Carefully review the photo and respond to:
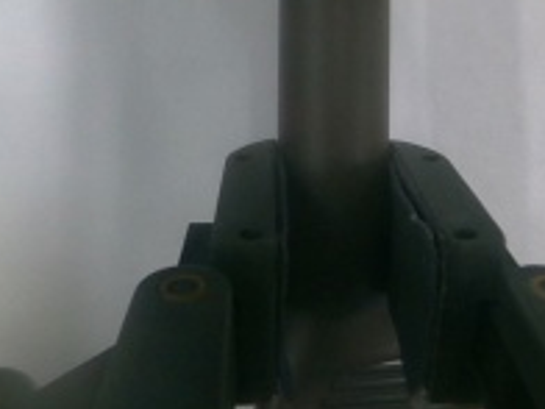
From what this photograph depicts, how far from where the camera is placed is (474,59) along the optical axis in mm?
147

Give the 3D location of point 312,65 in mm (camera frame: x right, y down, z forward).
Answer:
(5, -19, 81)

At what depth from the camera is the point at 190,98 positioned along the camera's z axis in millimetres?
157

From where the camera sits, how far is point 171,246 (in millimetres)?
160

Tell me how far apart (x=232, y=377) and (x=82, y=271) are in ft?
0.37

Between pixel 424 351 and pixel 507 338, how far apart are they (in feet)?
0.04

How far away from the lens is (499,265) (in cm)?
6.9

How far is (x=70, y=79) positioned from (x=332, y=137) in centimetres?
10.4

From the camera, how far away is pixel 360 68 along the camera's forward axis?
0.264 ft

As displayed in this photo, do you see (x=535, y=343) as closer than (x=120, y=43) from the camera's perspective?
Yes

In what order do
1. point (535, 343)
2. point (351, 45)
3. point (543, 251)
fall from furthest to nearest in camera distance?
1. point (543, 251)
2. point (351, 45)
3. point (535, 343)

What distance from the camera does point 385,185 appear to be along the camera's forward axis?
0.09 meters

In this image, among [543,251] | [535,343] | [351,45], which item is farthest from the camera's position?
[543,251]

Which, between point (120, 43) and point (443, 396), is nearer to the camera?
point (443, 396)

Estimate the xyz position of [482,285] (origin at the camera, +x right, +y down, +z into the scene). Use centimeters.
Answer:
(2.4, 0.9, 6.9)

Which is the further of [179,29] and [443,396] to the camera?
[179,29]

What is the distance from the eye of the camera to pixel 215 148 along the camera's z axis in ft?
0.52

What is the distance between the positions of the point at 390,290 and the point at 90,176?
10.2 cm

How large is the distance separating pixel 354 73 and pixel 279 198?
0.02m

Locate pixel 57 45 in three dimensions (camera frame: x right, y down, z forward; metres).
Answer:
(-0.059, -0.043, 0.162)

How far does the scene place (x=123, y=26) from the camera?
0.16 meters

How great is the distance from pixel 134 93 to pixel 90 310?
5.9 cm

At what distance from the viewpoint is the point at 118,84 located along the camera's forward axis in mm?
160
